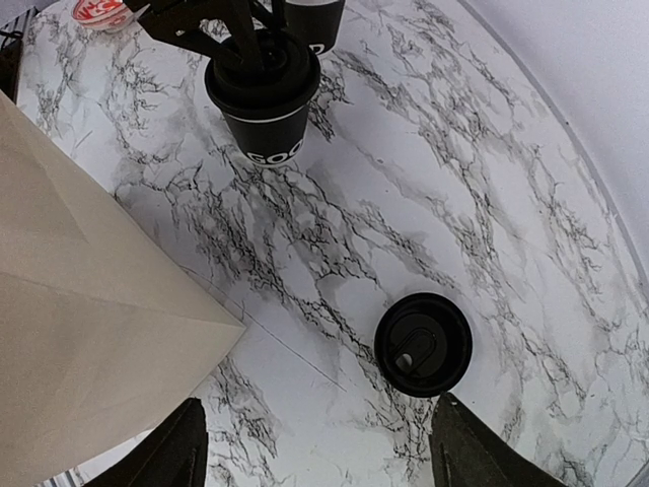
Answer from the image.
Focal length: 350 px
- How much do the fingers need to go left or right to get in line with the black round lid at (422,342)? Measure in centimeters. Number only. Use signs: + is right.
= +9.3
- In the approach direction, what's the distance between the fingertips and the black round lid at (422,342)? Measure in centimeters. Number only.
= 16.0
